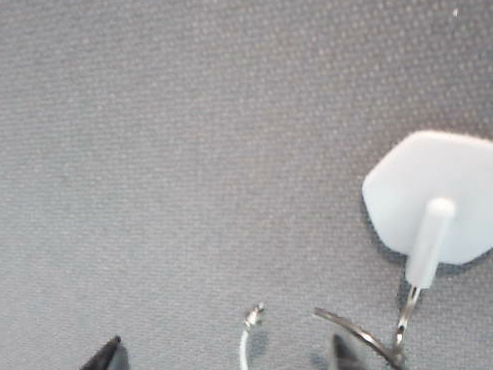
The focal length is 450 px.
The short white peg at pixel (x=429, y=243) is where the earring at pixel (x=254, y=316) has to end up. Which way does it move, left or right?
Right.
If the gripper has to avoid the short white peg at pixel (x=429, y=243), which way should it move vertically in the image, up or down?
Down.
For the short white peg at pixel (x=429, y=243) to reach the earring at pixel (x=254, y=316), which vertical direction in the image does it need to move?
Down.
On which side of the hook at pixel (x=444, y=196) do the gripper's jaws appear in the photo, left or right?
Left.
